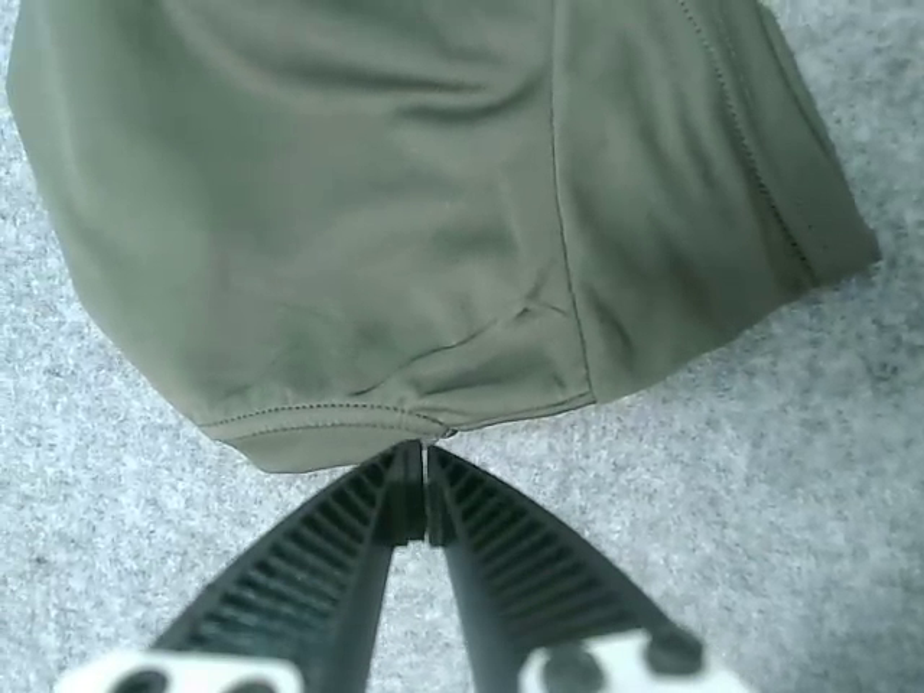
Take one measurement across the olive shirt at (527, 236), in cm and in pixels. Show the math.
Real span ≈ 27.0 cm
Edge pixels: (58, 236), (874, 236)
Span in the image = 874 - 58 = 816 px
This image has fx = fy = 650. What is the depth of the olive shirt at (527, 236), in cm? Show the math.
Distance = focal length * real span / span in the image = 650 * 27.0 / 816 = 21.5 cm
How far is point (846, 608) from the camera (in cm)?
19.5
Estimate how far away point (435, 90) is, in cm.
21.9
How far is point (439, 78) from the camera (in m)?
0.22
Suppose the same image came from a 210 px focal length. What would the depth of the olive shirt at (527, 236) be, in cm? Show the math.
Distance = focal length * real span / span in the image = 210 * 27.0 / 816 = 6.9 cm
